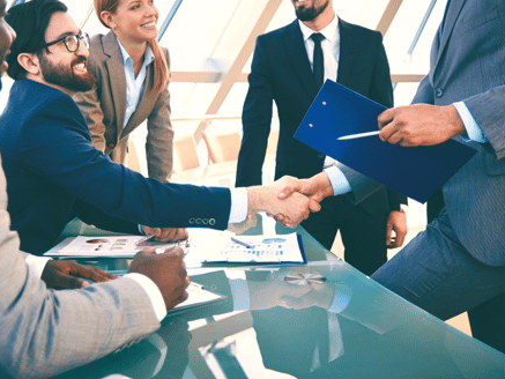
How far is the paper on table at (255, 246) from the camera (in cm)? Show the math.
Opposite edges: (203, 258), (305, 257)
Actual span across the view ≈ 28.4 cm
Span in pixels = √((305 − 203)² + (258 − 257)²) = 102 px
Focal length ≈ 490 px
Distance from the camera = focal length × actual span ÷ span in pixels = 490 × 28.4 ÷ 102 = 136.4 cm
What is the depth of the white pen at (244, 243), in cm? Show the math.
Opposite edges: (230, 238), (254, 248)
Actual span across the view ≈ 7.6 cm
Span in pixels = √((254 − 230)² + (248 − 238)²) = 26 px
Distance from the camera = focal length × actual span ÷ span in pixels = 490 × 7.6 ÷ 26 = 143.2 cm
